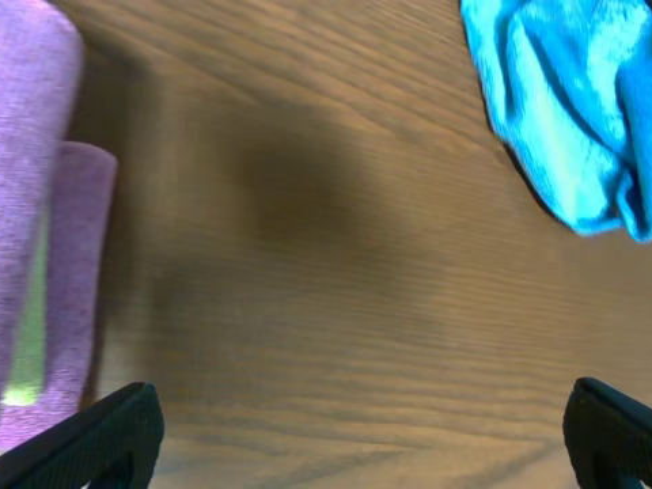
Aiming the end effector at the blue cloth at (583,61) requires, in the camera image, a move up.
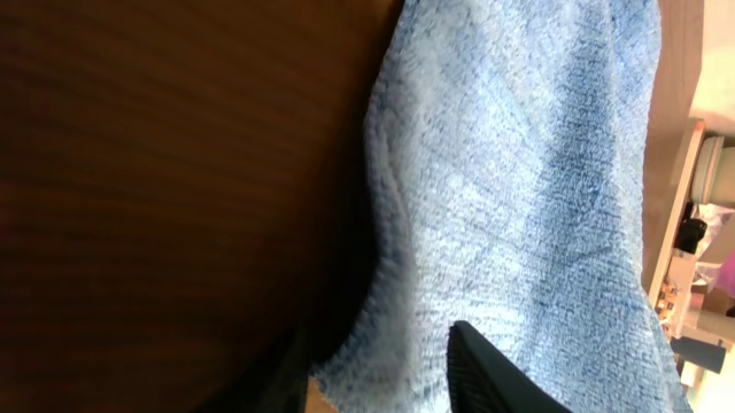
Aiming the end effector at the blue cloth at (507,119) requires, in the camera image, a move up.
